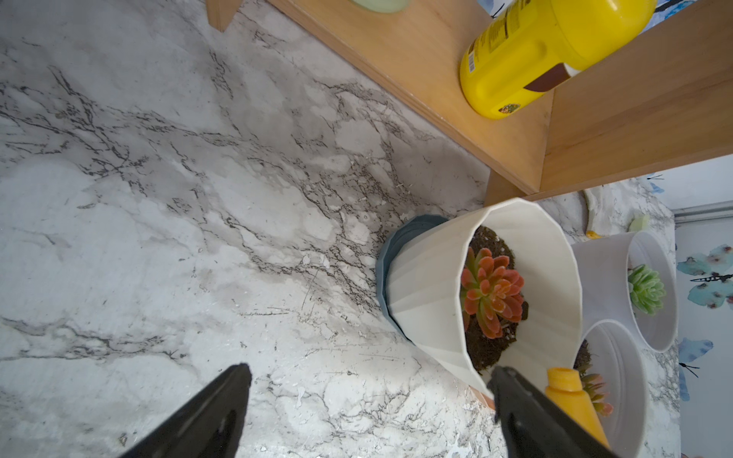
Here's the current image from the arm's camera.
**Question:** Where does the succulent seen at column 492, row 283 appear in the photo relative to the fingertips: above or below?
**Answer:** The succulent seen at column 492, row 283 appears above the fingertips in the photo.

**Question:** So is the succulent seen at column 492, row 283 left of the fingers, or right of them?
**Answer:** Right for the succulent seen at column 492, row 283.

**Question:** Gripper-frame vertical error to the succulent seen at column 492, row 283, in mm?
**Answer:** Go 32 mm down.

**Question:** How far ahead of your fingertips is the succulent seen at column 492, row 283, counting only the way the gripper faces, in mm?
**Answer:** Close to 96 mm.

